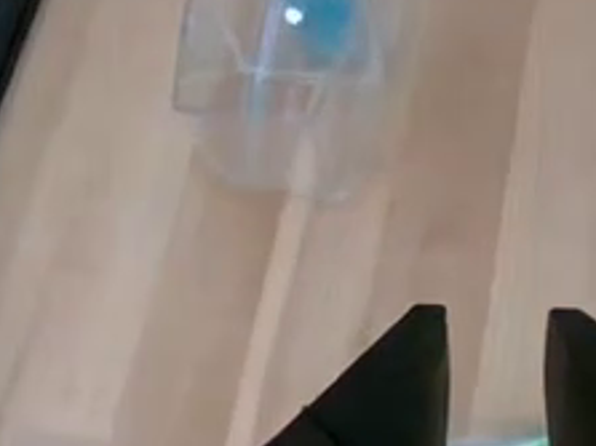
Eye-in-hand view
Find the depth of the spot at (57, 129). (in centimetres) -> 41.6
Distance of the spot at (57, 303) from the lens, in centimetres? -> 38.8
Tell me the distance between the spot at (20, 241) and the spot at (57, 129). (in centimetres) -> 5.5
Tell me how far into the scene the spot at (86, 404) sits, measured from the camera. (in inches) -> 14.6
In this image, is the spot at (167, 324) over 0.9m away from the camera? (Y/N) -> N
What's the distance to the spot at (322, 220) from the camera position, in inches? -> 14.8
